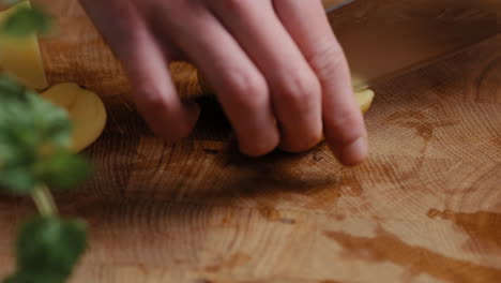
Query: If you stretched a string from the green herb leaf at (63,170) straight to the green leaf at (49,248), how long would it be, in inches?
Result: about 1.2 in
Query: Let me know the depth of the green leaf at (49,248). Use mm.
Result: about 415 mm
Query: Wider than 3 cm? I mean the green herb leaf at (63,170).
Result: no
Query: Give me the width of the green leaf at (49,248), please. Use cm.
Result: about 2.7 cm
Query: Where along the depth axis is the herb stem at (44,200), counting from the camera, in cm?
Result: about 44.2 cm
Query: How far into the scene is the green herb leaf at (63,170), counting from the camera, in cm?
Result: about 41.0 cm
